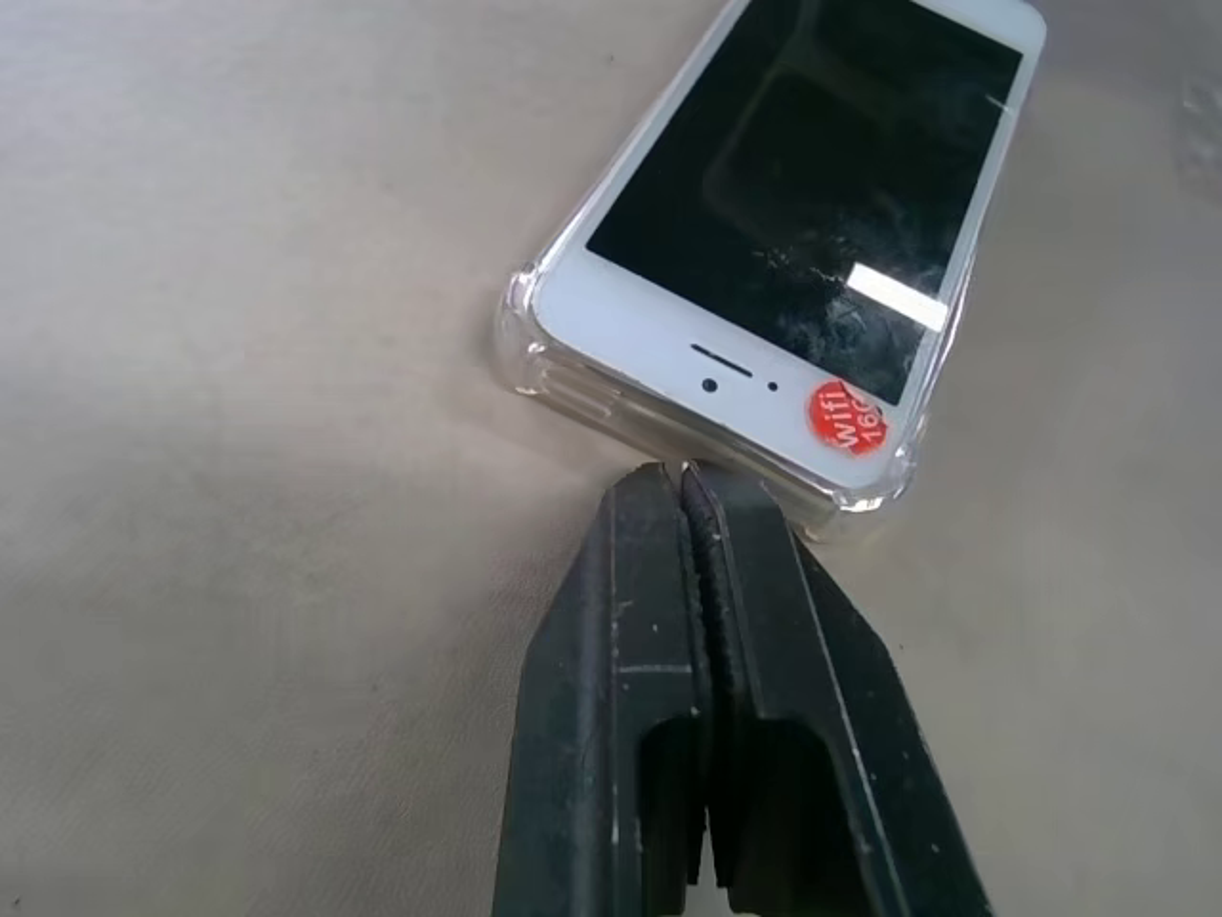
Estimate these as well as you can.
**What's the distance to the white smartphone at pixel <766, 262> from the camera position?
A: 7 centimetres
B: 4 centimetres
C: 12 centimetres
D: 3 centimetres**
C

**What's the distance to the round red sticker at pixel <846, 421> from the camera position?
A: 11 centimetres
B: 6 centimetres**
A

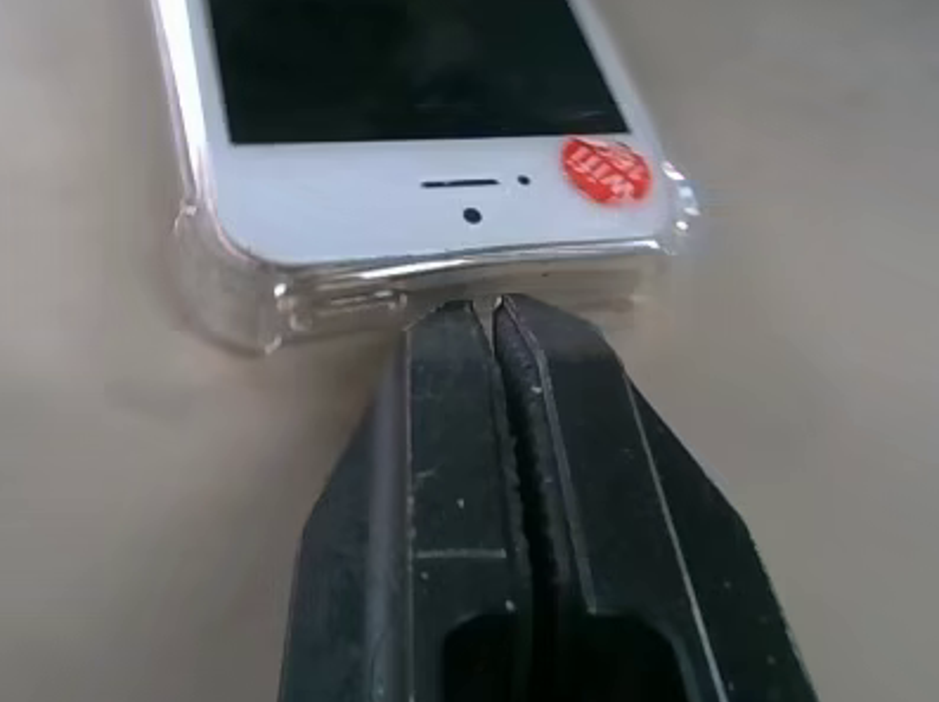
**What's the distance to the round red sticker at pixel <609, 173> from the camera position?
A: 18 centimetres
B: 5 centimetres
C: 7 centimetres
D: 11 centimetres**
D

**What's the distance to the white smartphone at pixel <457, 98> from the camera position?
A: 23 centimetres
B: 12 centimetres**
B

